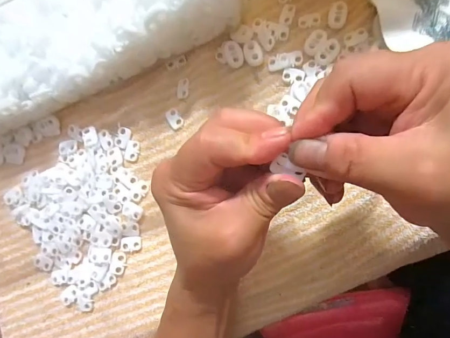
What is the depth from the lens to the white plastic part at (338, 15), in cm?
26.9
